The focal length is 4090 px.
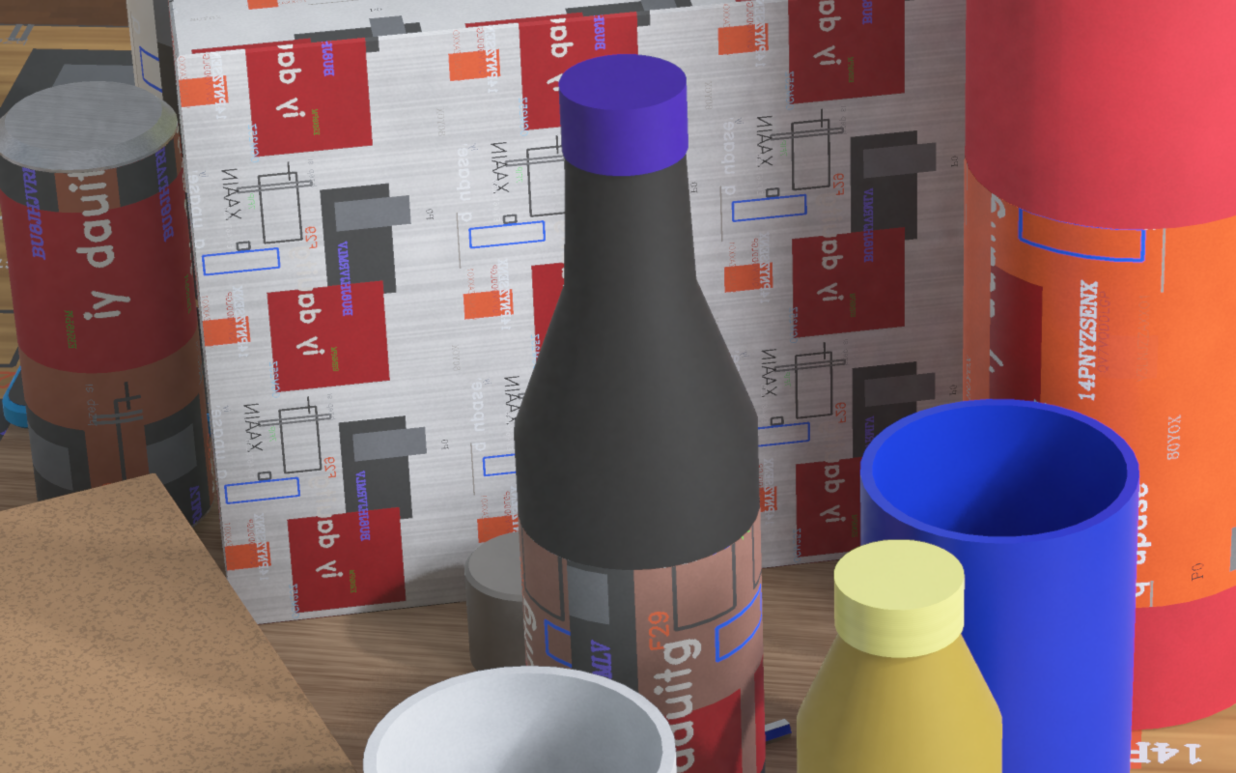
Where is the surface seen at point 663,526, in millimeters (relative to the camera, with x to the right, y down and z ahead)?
(11, 33, 982)

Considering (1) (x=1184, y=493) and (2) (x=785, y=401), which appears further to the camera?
(2) (x=785, y=401)

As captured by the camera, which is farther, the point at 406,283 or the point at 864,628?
the point at 406,283

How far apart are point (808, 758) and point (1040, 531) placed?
137 millimetres

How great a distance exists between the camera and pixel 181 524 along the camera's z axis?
1.125 metres

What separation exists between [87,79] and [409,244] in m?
0.409

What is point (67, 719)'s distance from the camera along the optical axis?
3.427 ft

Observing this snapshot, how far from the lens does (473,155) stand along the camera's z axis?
1.118 meters

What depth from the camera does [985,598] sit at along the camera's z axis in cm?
100.3

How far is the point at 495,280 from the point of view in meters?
1.138

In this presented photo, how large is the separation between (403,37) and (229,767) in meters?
0.207

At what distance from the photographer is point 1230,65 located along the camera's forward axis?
102.6cm

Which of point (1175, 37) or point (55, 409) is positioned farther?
point (55, 409)

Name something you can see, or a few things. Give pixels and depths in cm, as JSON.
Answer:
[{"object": "bottle", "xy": [641, 437], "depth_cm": 97.4}]

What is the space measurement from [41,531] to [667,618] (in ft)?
0.702

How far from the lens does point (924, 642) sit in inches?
36.90

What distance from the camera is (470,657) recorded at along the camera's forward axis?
3.804 ft

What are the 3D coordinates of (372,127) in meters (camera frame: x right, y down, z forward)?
(-0.067, -0.070, 1.109)
